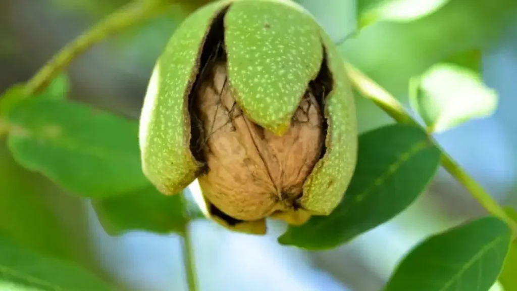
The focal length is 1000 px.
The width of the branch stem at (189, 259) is 0.3 centimeters.
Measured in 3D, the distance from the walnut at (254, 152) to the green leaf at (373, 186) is 3.8 centimeters.
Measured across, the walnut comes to 3.2 centimeters.
